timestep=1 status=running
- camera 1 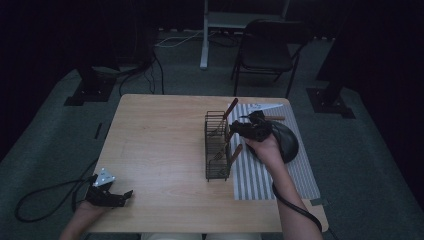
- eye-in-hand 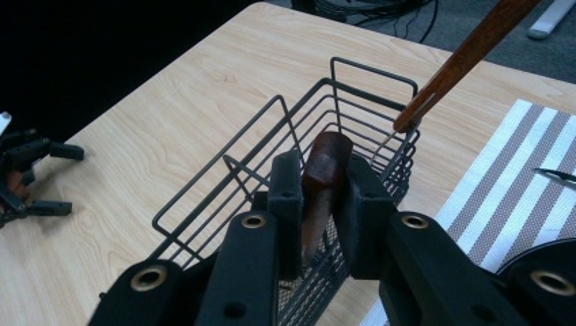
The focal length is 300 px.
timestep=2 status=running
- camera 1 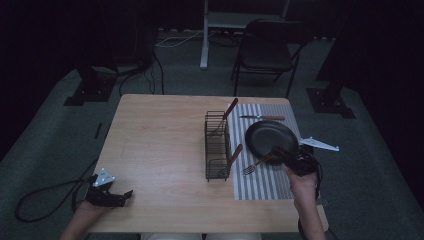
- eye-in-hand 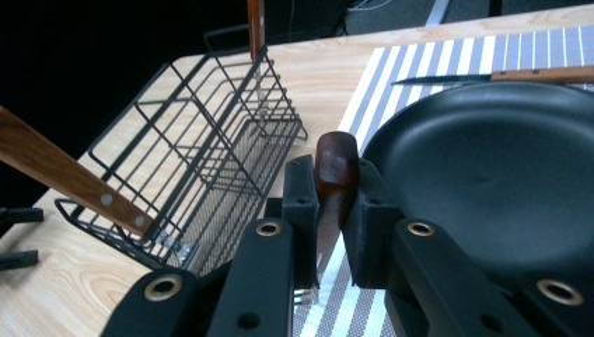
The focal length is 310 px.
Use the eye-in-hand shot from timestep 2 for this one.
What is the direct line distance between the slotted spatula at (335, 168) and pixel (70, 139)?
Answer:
104.0 centimeters or so.
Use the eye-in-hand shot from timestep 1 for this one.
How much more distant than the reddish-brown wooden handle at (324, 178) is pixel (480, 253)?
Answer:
Depth difference is 16.2 centimeters.
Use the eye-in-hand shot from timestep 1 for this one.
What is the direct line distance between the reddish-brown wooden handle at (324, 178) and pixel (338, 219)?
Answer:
Estimated: 1.7 centimeters.
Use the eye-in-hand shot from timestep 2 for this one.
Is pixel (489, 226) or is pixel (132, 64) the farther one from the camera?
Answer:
The farther one is pixel (132, 64).
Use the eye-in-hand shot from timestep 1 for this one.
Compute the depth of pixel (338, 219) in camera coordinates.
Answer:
Roughly 9.4 centimeters from the viewpoint.
